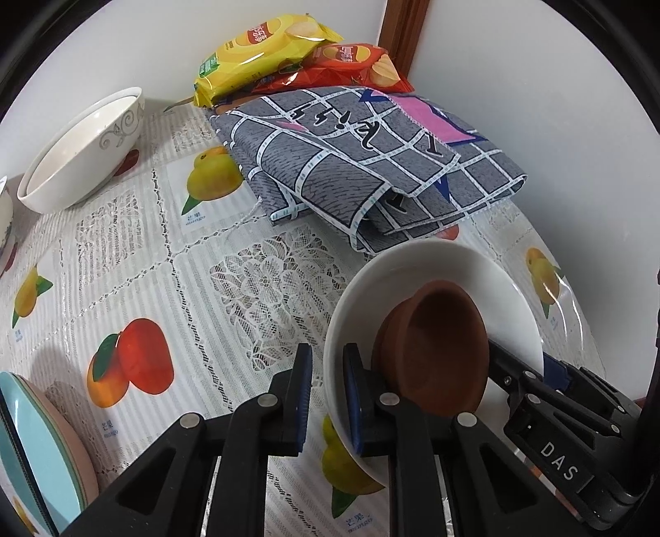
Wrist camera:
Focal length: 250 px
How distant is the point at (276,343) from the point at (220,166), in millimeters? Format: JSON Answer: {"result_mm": 161}
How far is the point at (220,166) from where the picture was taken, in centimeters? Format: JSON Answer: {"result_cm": 19.2}
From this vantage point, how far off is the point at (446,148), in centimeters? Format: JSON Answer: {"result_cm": 20.0}
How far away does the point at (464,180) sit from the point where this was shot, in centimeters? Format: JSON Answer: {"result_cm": 19.6}
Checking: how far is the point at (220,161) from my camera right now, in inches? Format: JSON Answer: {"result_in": 7.6}
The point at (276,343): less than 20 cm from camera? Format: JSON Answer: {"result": true}
